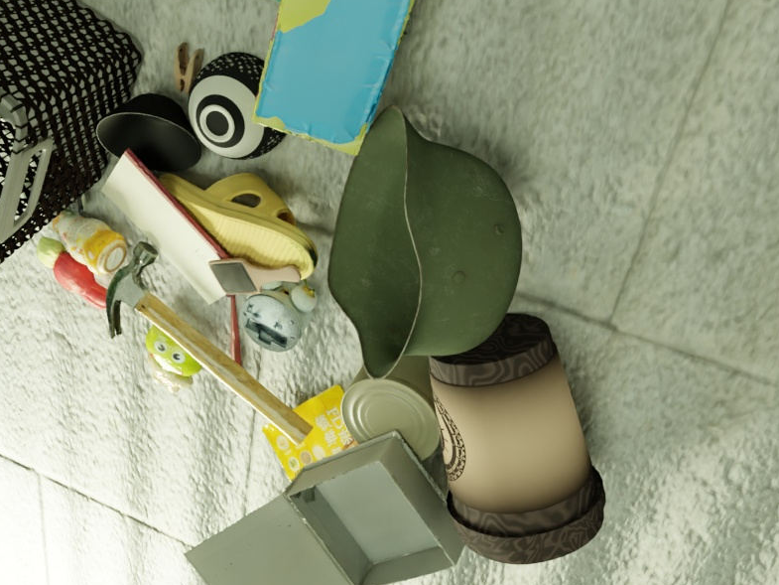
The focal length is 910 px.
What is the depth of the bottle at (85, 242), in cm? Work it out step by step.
Opposite edges: (58, 216), (122, 266)
True span ≈ 10.9 cm
Apparent span = √((122 − 58)² + (266 − 216)²) = 81 px
Distance = focal length × true span / apparent span = 910 × 10.9 / 81 = 122.5 cm
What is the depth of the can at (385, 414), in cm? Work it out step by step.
Opposite edges: (420, 356), (420, 460)
True span ≈ 12.6 cm
Apparent span = 460 − 356 = 104 px
Distance = focal length × true span / apparent span = 910 × 12.6 / 104 = 110.2 cm
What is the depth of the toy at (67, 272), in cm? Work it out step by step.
Opposite edges: (38, 242), (105, 306)
True span ≈ 12.9 cm
Apparent span = √((105 − 38)² + (306 − 242)²) = 93 px
Distance = focal length × true span / apparent span = 910 × 12.9 / 93 = 126.2 cm
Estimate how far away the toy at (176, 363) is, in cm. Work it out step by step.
Opposite edges: (145, 340), (192, 382)
True span ≈ 8.9 cm
Apparent span = √((192 − 145)² + (382 − 340)²) = 63 px
Distance = focal length × true span / apparent span = 910 × 8.9 / 63 = 128.6 cm
